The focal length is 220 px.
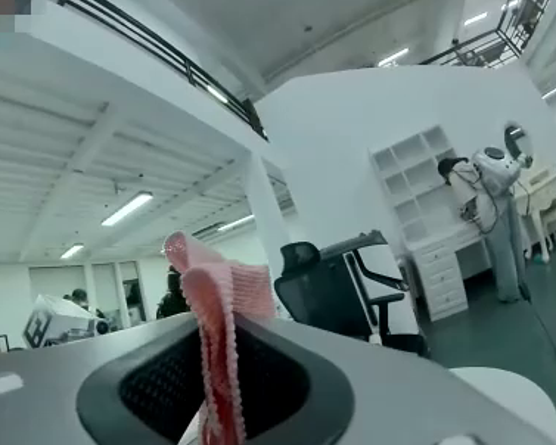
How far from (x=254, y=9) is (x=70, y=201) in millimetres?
5492

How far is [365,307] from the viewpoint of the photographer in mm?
1682

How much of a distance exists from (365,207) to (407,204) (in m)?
0.553

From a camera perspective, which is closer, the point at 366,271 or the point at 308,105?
the point at 366,271

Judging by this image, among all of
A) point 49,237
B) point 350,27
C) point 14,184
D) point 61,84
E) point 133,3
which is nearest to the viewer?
point 61,84

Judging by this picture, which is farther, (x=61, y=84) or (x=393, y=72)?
(x=393, y=72)

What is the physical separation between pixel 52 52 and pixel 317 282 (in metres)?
2.284

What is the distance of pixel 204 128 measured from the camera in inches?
76.66

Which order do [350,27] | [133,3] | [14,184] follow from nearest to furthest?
1. [14,184]
2. [133,3]
3. [350,27]

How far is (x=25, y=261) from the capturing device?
3.139 m

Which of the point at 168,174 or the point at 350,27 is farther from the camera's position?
the point at 350,27

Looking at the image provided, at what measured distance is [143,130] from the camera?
72.47 inches

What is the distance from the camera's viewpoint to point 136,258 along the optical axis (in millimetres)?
5582

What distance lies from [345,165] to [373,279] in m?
1.924

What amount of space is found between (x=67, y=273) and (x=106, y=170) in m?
4.355

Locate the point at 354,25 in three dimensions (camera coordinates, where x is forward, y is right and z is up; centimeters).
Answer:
(511.9, 253.4, 543.7)

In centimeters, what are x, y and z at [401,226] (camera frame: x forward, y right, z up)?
(273.3, 152.6, -6.4)

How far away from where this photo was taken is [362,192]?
3087mm

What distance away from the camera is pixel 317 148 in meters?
3.338

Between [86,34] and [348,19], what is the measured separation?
6.965 meters

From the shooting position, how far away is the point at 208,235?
6.103 metres

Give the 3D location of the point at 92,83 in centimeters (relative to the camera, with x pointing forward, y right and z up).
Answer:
(95.9, -117.0, 91.7)

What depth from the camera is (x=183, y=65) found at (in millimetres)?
2233
